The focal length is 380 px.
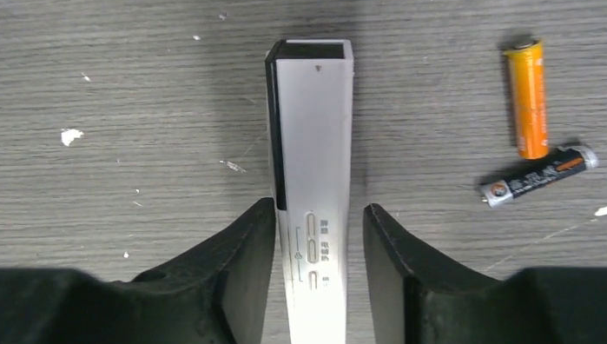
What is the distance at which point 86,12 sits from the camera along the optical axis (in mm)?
129

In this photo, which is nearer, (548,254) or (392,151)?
(392,151)

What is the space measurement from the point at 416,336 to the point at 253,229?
0.204 ft

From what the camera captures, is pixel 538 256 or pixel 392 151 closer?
pixel 392 151

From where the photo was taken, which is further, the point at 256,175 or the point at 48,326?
the point at 256,175

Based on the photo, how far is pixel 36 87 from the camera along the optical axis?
14.4 centimetres

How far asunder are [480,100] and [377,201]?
0.058 metres

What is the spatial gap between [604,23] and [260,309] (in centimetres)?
14.5

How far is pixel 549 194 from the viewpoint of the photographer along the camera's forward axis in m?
0.152

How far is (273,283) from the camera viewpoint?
0.189 meters

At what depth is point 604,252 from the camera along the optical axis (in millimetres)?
166

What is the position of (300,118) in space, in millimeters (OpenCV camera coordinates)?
(-1, -16, 111)

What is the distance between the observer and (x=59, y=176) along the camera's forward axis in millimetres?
164

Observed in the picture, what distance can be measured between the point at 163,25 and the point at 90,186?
80mm

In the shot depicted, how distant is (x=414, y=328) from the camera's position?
0.201 feet

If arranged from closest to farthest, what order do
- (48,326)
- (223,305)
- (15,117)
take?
(48,326)
(223,305)
(15,117)

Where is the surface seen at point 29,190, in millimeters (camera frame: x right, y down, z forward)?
(-118, 8, 169)

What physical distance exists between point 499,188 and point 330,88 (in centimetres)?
8.6

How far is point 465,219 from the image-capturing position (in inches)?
6.34

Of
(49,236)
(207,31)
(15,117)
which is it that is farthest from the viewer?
(49,236)

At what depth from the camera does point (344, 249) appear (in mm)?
138

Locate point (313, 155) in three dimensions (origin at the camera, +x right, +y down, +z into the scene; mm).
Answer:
(3, -5, 117)

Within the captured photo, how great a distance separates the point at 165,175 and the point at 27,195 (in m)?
0.064
